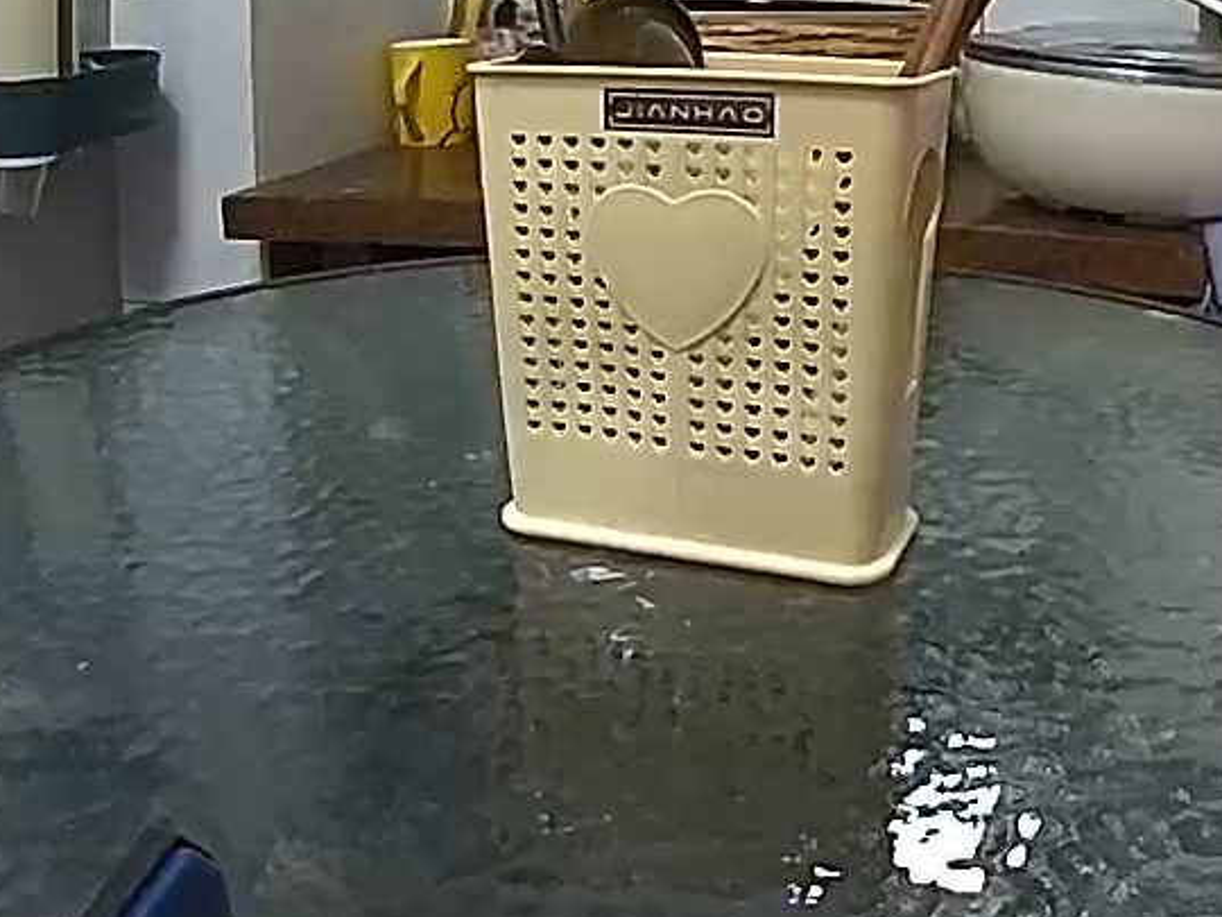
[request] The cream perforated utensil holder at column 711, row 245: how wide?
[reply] Something like 13.7 centimeters.
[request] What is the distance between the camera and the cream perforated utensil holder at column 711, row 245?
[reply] It's 40.8 centimeters away.
